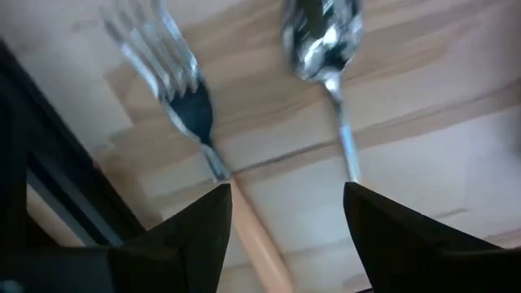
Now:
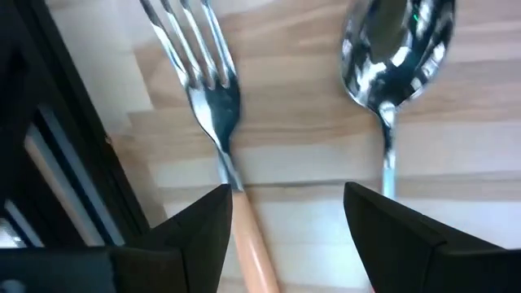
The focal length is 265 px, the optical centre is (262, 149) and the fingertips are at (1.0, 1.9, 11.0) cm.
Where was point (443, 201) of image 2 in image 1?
[394, 142]
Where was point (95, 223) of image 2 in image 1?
[95, 239]
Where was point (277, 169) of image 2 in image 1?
[257, 151]
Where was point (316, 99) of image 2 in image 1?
[273, 83]
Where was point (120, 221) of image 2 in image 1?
[120, 231]
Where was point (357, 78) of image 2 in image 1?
[300, 59]
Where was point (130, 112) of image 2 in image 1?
[111, 133]
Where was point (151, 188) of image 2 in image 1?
[144, 199]
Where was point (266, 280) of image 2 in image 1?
[273, 262]
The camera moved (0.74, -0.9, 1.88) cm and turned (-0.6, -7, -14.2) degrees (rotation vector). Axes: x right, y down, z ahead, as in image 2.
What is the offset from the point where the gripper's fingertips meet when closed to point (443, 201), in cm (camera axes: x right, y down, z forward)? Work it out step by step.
In image 1: (394, 142)
Lens distortion: small
With the camera's turn undone = (394, 142) rotated by (0.6, 7, 14.2) degrees = (435, 178)
Parallax in y = 178 - 201 = -23 px
Pixels from centre = 178 - 149 = 29 px
Depth = (focal length · move down - pixels from centre · move ahead) / parallax = (265 · (-0.9) - 29 · 1.88) / (-23) = (-238.5 - 54.52) / (-23) = -293.02 / (-23) = 12.7 cm
Right of the camera = (x - centre x) · depth / focal length = (443 - 262) · 12.7 / 265 = 8.7 cm
Down from the camera = (y - centre y) · depth / focal length = (201 - 149) · 12.7 / 265 = 2.5 cm
Offset = (right, down, depth) - fingertips = (8.7, 2.5, 12.7) - (1.0, 1.9, 11.0) = (7.7, 0.6, 1.7) cm
Is that point where the fingertips would close? no
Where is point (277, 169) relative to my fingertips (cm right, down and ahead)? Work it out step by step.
In image 1: (257, 151)
Lens distortion: small
With the camera's turn undone = (257, 151) rotated by (0.6, 7, 14.2) degrees = (289, 151)
Parallax in y = 151 - 169 = -18 px
Pixels from centre = 151 - 149 = 2 px
Depth = (focal length · move down - pixels from centre · move ahead) / parallax = (265 · (-0.9) - 2 · 1.88) / (-18) = (-238.5 - 3.76) / (-18) = -242.26 / (-18) = 13.5 cm
Right of the camera = (x - centre x) · depth / focal length = (277 - 262) · 13.5 / 265 = 0.8 cm
Down from the camera = (y - centre y) · depth / focal length = (169 - 149) · 13.5 / 265 = 1.0 cm
Offset = (right, down, depth) - fingertips = (0.8, 1.0, 13.5) - (1.0, 1.9, 11.0) = (-0.2, -0.9, 2.5) cm
Is that point where the fingertips would close? no
